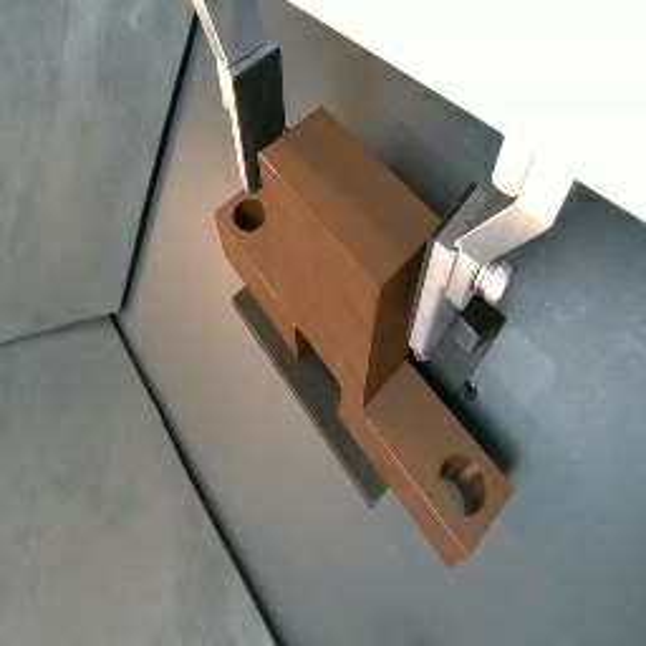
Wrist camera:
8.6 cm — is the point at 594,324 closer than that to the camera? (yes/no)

no

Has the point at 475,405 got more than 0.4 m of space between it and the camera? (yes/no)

no

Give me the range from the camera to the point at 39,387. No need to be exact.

The camera is separated from the point at 39,387 by 37 cm.

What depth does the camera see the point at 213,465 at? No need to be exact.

The camera is separated from the point at 213,465 by 32 cm.

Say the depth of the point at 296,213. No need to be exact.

The camera is separated from the point at 296,213 by 14 cm.

